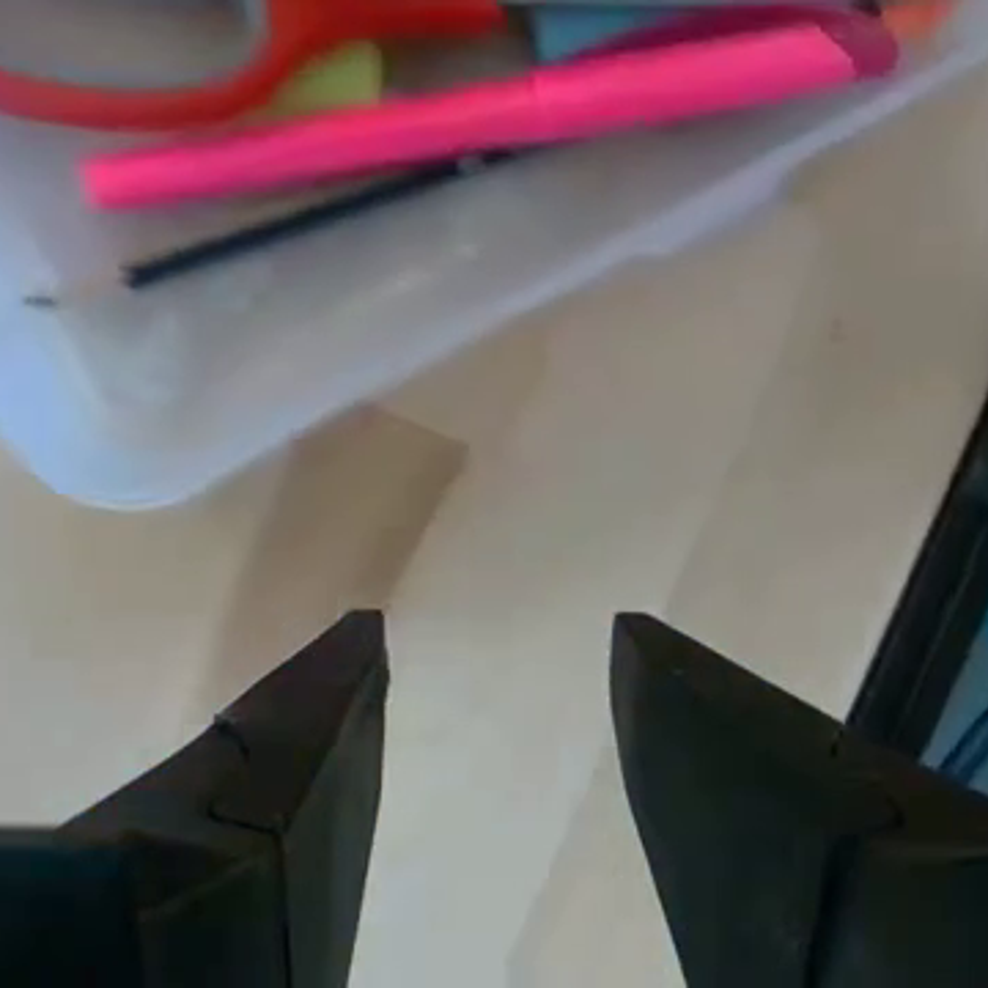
Question: does the gripper's pointing line pass within 3 cm of the thin pencil @ (292, 226)
Answer: no

Question: does the gripper's pointing line pass within 3.8 cm of the pink pen @ (481, 108)
Answer: no

Question: What depth does the camera see the pink pen @ (481, 108) at?
Answer: It's roughly 13.6 cm from the lens.

